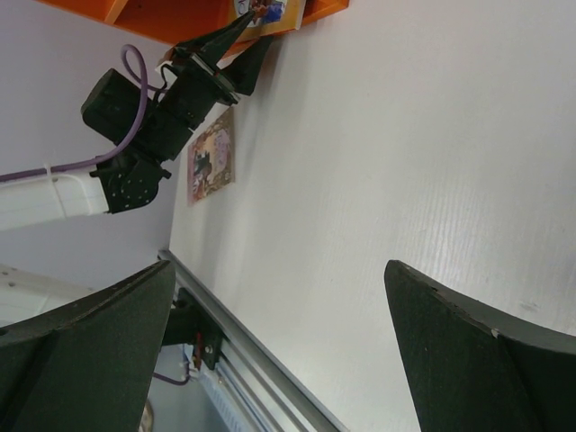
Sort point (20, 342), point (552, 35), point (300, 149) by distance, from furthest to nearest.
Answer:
point (300, 149) → point (552, 35) → point (20, 342)

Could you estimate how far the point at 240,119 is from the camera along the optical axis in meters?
0.549

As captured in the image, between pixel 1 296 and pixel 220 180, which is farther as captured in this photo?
pixel 220 180

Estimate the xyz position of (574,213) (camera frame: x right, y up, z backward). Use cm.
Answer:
(16.2, 0.3, -19.7)

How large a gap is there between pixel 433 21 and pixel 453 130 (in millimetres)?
94

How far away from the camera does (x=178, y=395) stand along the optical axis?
69.7 cm

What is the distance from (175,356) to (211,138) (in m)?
0.451

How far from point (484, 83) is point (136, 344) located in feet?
0.864

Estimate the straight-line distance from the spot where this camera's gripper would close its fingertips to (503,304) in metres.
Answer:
0.165

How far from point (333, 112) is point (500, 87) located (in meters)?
0.169

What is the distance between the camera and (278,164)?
45.2 cm

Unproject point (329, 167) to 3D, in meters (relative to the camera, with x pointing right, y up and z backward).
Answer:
(0.044, 0.054, -0.371)

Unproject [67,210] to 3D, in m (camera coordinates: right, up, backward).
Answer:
(-0.259, 0.010, -0.409)

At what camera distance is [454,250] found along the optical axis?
254mm

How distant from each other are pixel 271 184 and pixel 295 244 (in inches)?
3.74

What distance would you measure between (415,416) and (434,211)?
6.30 inches

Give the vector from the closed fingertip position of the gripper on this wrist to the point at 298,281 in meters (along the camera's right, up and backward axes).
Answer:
(0.016, -0.051, -0.255)

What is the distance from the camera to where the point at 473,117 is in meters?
0.247

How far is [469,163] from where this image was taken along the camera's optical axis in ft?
0.815

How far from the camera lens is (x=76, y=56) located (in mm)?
696

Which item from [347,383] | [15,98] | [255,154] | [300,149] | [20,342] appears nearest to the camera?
[20,342]

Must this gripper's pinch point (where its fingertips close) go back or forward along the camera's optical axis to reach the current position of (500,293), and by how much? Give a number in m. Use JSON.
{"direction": "forward", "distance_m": 0.077}

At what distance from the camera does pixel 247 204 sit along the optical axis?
51.4cm

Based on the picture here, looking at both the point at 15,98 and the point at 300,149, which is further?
the point at 15,98

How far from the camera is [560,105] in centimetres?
20.5

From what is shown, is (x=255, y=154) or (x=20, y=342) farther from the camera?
(x=255, y=154)

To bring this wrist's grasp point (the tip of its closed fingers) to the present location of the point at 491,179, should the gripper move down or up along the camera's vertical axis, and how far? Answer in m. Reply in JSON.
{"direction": "up", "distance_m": 0.047}
